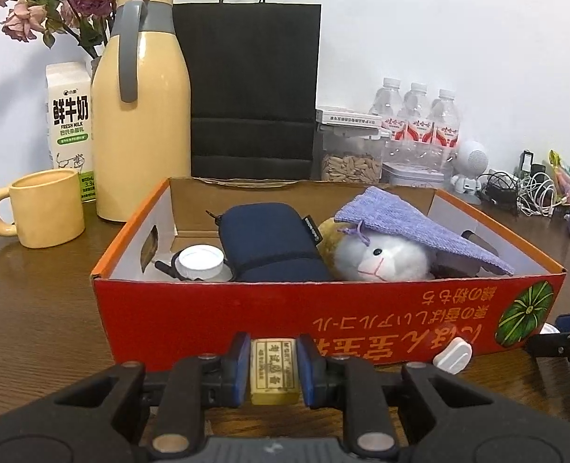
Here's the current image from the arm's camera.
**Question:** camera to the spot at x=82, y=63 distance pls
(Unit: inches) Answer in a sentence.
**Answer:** From where the picture was taken, the spot at x=82, y=63 is about 17.8 in away.

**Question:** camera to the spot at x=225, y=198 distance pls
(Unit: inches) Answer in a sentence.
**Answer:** From where the picture was taken, the spot at x=225, y=198 is about 15.0 in away.

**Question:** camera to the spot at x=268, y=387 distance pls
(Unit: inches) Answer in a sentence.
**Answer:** From where the picture was taken, the spot at x=268, y=387 is about 4.6 in away.

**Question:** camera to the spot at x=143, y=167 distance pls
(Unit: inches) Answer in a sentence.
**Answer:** From where the picture was taken, the spot at x=143, y=167 is about 15.8 in away.

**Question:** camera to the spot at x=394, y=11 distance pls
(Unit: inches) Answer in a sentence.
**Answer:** From where the picture was taken, the spot at x=394, y=11 is about 22.8 in away.

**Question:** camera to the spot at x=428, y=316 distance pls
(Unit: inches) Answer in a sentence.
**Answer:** From where the picture was taken, the spot at x=428, y=316 is about 7.6 in away.

